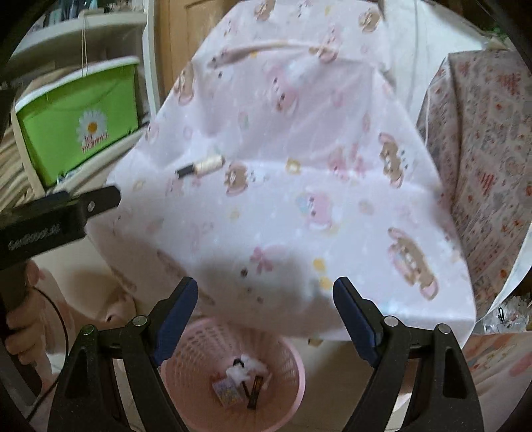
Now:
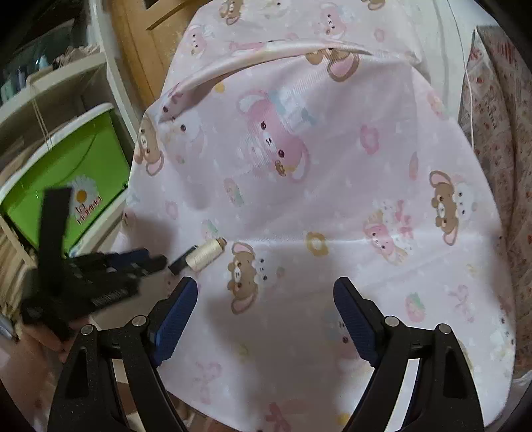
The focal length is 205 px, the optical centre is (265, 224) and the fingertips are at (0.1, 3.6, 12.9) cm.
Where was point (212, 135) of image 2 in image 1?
[238, 82]
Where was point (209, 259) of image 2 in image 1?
[211, 167]
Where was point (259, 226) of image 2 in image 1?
[255, 148]
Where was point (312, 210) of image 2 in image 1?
[294, 140]
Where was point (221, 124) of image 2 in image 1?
[247, 76]
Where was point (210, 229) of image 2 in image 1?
[215, 150]
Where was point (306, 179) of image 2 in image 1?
[293, 117]
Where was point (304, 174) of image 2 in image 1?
[293, 113]
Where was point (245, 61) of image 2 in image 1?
[275, 44]
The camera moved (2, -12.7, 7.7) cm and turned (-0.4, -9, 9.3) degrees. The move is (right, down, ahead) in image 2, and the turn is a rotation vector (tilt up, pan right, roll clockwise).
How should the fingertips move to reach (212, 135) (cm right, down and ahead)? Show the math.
Same point in image 1: (238, 82)
Lens distortion: too large to triangulate
Depth by eye ~ 19.1 cm
Right of the camera ~ -5.4 cm
Down from the camera ~ -9.1 cm
Offset = (right, down, depth) - fingertips = (-5.4, -9.1, 19.1) - (0.1, 3.6, 12.9) = (-5.5, -12.7, 6.2) cm
Would closing now pinch that exact spot? no
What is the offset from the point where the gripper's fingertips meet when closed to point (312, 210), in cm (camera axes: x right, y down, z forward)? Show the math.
Same point in image 1: (294, 140)
Lens distortion: too large to triangulate
Depth by eye ~ 20.8 cm
Right of the camera = (x - centre x) * depth / focal length = (312 - 265) * 20.8 / 205 = 4.8 cm
Down from the camera = (y - centre y) * depth / focal length = (210 - 224) * 20.8 / 205 = -1.4 cm
Offset = (right, down, depth) - fingertips = (4.8, -1.4, 20.8) - (0.1, 3.6, 12.9) = (4.7, -5.0, 7.9) cm
Would closing now pinch that exact spot? no
